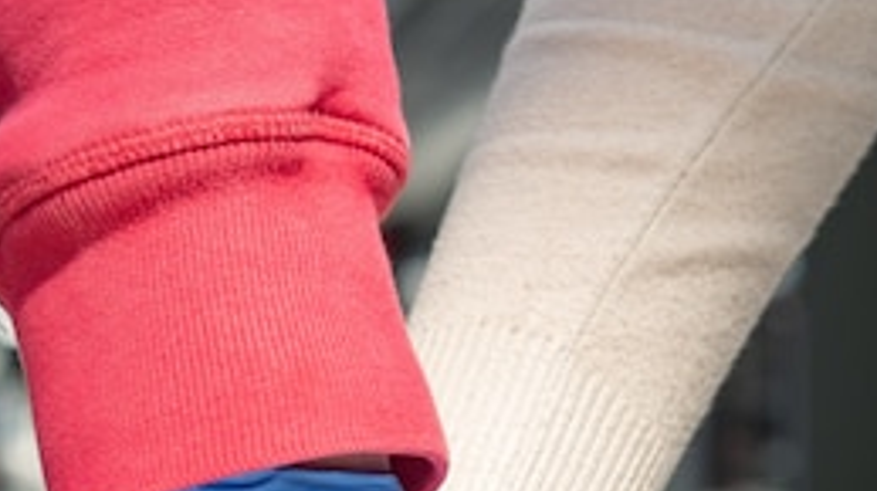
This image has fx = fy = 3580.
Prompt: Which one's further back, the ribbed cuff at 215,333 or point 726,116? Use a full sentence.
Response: Measured from the camera, the farther of the ribbed cuff at 215,333 and point 726,116 is point 726,116.

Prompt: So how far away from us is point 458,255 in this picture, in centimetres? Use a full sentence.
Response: The distance from the camera to point 458,255 is 94.2 cm.

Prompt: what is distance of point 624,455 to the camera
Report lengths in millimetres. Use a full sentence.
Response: Point 624,455 appears at a camera distance of 933 mm.

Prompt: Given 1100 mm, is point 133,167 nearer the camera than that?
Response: Yes

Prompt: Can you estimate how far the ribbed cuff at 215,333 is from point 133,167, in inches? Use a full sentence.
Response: From point 133,167 to the ribbed cuff at 215,333 it is 1.5 in.

